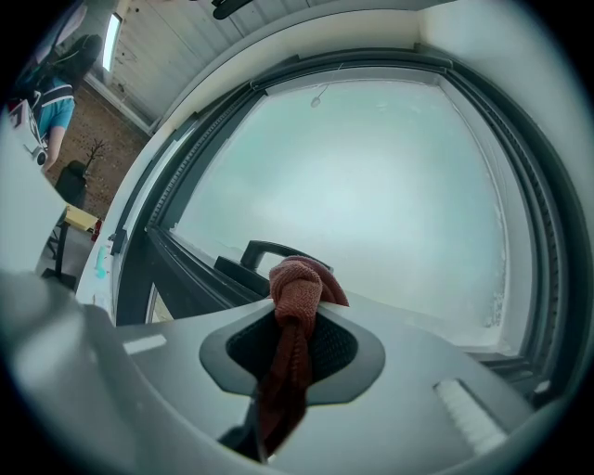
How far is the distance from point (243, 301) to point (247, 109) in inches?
28.73

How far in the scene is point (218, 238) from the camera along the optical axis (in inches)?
10.76

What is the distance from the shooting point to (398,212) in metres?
0.168

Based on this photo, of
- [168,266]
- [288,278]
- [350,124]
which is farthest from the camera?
[350,124]

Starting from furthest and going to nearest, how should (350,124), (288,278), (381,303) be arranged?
1. (350,124)
2. (381,303)
3. (288,278)

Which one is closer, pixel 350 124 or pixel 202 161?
pixel 350 124

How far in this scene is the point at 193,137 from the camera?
0.377m

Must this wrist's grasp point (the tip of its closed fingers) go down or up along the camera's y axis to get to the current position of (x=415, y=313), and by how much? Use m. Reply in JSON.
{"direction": "down", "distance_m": 0.041}

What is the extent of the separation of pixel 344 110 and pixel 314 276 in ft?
1.363

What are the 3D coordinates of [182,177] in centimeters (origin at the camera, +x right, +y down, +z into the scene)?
(-37.4, -18.1, 36.5)

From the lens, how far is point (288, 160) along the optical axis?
0.919 feet

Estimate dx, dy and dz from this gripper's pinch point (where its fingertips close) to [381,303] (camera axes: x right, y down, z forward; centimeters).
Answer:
(10.7, 3.1, 3.4)

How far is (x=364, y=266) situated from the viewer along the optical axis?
163 millimetres

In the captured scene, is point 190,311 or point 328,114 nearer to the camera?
point 190,311

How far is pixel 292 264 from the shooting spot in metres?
0.097

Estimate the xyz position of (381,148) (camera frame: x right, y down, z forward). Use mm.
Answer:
(156, -154, 211)

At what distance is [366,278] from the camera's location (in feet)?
0.515

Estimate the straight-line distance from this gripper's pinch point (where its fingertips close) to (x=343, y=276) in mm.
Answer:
90

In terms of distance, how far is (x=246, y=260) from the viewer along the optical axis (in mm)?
184

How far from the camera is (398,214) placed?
0.167m

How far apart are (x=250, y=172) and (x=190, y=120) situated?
2344mm

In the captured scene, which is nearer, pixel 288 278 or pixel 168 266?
pixel 288 278

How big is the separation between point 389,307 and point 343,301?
0.084 meters

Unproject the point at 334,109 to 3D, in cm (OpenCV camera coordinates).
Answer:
(10.3, -33.6, 30.2)

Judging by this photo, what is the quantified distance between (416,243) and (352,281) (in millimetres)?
97

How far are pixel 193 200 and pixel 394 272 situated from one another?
0.535 m

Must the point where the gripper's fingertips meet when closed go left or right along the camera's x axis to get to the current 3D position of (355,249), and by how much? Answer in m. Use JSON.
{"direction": "right", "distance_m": 0.083}
